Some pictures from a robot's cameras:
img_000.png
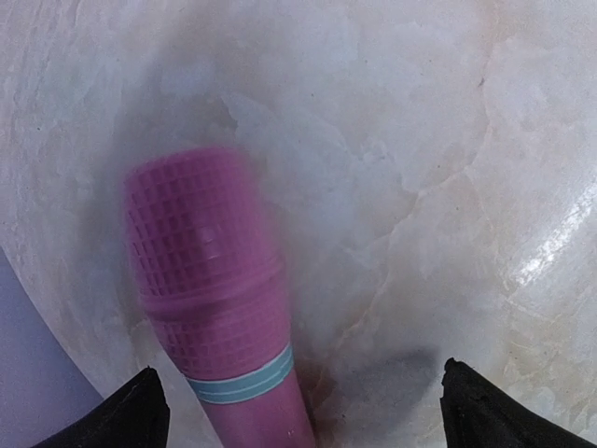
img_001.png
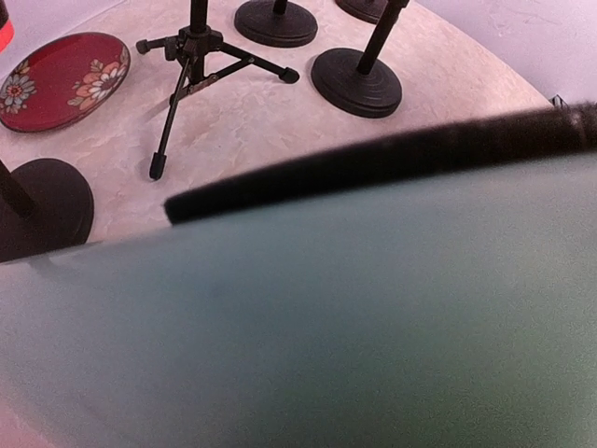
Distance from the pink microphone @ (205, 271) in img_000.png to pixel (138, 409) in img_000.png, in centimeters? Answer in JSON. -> {"estimate_cm": 4.6}
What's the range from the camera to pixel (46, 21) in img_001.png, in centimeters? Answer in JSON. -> {"estimate_cm": 28.6}
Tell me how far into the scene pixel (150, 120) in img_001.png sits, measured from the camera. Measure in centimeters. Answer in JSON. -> {"estimate_cm": 28.0}
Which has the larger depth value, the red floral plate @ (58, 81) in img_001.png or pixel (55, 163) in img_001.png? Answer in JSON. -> {"estimate": "red floral plate @ (58, 81) in img_001.png"}
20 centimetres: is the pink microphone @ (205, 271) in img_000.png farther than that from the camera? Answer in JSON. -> {"estimate": false}
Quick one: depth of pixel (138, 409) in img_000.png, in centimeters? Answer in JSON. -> {"estimate_cm": 7.7}
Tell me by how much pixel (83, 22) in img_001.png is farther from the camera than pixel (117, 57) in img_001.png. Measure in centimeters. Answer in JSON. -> {"estimate_cm": 5.1}
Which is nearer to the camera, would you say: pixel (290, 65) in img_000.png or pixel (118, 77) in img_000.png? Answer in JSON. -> {"estimate": "pixel (290, 65) in img_000.png"}
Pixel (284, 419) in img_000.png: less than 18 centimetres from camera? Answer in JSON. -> {"estimate": true}
